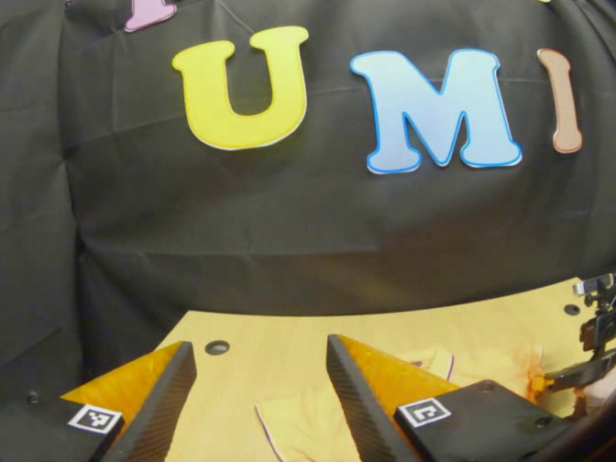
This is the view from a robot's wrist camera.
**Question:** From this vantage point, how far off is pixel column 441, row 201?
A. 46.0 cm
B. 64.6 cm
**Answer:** B

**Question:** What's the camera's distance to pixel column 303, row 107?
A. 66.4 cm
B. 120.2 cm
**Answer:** A

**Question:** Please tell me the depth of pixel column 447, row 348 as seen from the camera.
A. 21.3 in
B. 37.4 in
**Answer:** A

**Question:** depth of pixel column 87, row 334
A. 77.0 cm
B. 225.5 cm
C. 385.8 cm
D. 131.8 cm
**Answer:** A

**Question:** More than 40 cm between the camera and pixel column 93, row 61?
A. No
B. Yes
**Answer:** B

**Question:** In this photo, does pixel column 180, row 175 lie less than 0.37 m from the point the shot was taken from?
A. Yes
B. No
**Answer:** B

